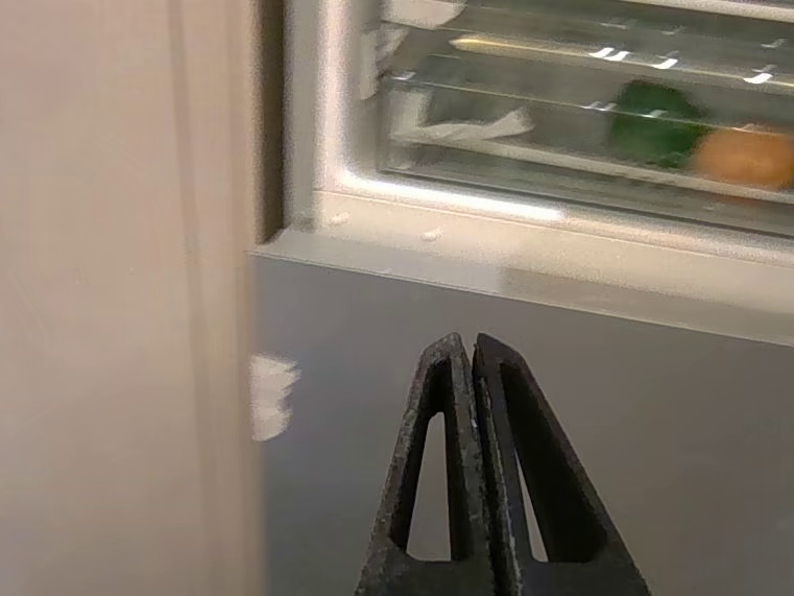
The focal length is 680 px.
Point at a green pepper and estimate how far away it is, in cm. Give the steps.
Position in the image: (657, 128)
Edge pixels: (613, 114), (703, 136)
Apparent size = √((703 − 613)² + (136 − 114)²) = 93 px
Physical size ≈ 7.5 cm
Distance = focal length × physical size ÷ apparent size = 680 × 7.5 ÷ 93 = 54.8 cm
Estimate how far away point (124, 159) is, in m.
0.617
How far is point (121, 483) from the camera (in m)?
0.832
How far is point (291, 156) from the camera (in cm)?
56.5
